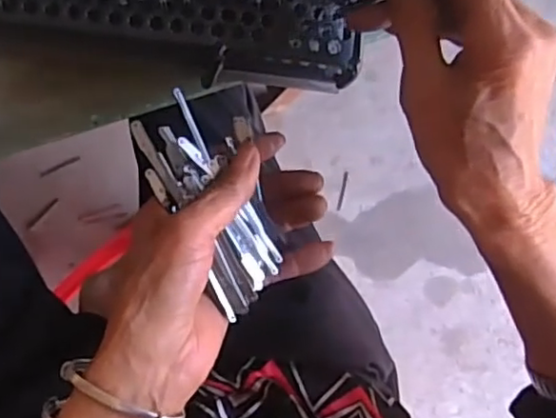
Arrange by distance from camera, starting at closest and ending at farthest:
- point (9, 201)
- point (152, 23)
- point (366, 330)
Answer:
point (152, 23) → point (366, 330) → point (9, 201)

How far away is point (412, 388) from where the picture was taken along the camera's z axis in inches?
44.30

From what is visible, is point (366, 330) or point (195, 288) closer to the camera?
point (195, 288)

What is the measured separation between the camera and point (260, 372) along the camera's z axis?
415mm

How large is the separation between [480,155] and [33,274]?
41.9cm

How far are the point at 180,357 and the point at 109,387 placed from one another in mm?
35

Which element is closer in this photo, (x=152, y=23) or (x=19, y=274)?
(x=152, y=23)

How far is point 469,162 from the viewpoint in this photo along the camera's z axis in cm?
29.7

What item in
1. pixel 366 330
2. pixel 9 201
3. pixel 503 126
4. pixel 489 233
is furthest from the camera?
pixel 9 201

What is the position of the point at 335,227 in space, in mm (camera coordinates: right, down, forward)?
(97, 31, 1099)

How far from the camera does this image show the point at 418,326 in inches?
43.20

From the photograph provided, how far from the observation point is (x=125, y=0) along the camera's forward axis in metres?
0.34

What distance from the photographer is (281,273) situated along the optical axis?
0.35 metres

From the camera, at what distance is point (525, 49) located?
0.898 ft

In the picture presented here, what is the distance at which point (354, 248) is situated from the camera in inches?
43.12

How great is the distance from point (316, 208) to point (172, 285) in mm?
102

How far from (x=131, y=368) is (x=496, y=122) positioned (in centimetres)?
19.7

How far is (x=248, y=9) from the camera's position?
0.36 m

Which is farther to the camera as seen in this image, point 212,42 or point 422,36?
point 212,42

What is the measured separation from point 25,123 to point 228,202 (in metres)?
0.18

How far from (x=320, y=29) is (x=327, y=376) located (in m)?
0.22

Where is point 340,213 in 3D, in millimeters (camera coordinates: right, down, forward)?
(105, 8, 1101)

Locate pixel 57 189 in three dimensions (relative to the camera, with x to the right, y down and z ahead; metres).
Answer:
(-0.354, -0.030, 0.978)
